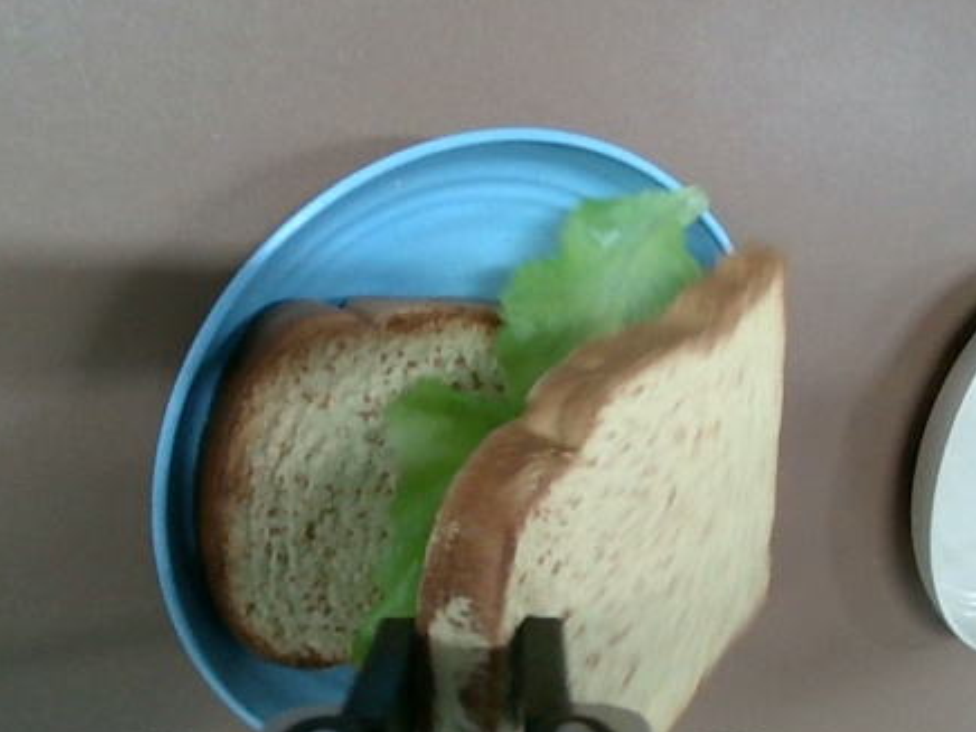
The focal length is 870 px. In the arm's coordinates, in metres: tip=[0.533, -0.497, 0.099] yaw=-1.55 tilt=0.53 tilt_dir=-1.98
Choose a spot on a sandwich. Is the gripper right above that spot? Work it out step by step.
Sandwich: pixel (466, 466)
Going straight down, the gripper lands at: (338, 493)
Error right in the image ≈ 0.004 m
Error up in the image ≈ 0.039 m
Image right, in the arm's axes = (cos(yaw), sin(yaw)) = (cos(-1.55), sin(-1.55)) = (0.021, -1.000)
Image up, in the arm's axes = (-sin(yaw), cos(yaw)) = (1.000, 0.021)
Move = error right × image right + error up × image up = 0.004 × (0.021, -1.000) + 0.039 × (1.000, 0.021) = (0.039, -0.003) m
Target = tip + move = (0.533, -0.497) + (0.039, -0.003) = (0.572, -0.500) m
Distance to move = √(0.039² + (-0.003)²) = 0.039 m
Lined up (within 0.02 m)? 0.039 ≥ 0.02, so no
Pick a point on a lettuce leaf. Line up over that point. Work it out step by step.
Lettuce leaf: pixel (621, 263)
Going straight down, the gripper lands at: (338, 493)
Error right in the image ≈ 0.061 m
Error up in the image ≈ 0.065 m
Image right, in the arm's axes = (cos(yaw), sin(yaw)) = (cos(-1.55), sin(-1.55)) = (0.021, -1.000)
Image up, in the arm's axes = (-sin(yaw), cos(yaw)) = (1.000, 0.021)
Move = error right × image right + error up × image up = 0.061 × (0.021, -1.000) + 0.065 × (1.000, 0.021) = (0.066, -0.060) m
Target = tip + move = (0.533, -0.497) + (0.066, -0.060) = (0.599, -0.557) m
Distance to move = √(0.066² + (-0.060)²) = 0.089 m
Lined up before moving (within 0.02 m)? 0.089 ≥ 0.02, so no
